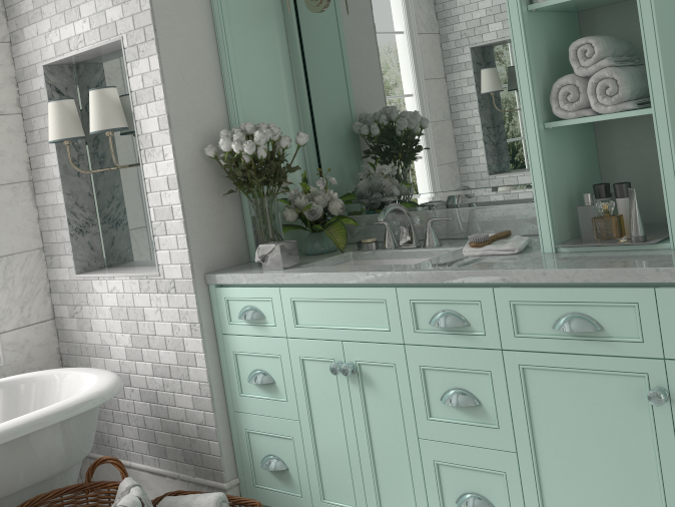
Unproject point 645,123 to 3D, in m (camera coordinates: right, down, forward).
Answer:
(1.13, -0.48, 3.31)

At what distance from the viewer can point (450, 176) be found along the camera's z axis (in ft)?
12.8

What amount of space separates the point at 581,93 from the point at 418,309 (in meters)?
0.94

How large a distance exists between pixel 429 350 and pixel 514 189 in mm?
853

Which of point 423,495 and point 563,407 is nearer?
point 563,407

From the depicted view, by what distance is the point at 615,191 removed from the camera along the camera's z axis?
10.2 ft

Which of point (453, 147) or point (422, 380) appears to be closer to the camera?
point (422, 380)

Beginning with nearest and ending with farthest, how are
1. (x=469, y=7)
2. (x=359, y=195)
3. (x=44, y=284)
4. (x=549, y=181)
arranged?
(x=549, y=181), (x=469, y=7), (x=359, y=195), (x=44, y=284)

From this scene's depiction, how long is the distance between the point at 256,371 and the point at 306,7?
174cm

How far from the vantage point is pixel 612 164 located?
343 cm

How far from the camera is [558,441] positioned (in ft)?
9.80

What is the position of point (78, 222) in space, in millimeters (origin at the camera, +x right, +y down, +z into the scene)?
(-1343, -156, 4533)

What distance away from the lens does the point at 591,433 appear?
2904 mm

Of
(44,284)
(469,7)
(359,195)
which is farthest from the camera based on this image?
(44,284)

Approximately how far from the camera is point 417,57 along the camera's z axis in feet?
12.7

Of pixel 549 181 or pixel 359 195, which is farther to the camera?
pixel 359 195

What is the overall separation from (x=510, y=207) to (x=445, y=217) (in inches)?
10.6

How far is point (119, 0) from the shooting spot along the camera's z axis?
3893 mm

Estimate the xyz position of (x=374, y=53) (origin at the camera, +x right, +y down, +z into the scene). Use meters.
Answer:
(0.17, -0.91, 4.03)

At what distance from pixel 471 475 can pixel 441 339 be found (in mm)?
489

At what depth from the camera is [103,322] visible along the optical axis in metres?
4.44

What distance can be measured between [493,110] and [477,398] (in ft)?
4.02

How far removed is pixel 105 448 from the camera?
462 cm
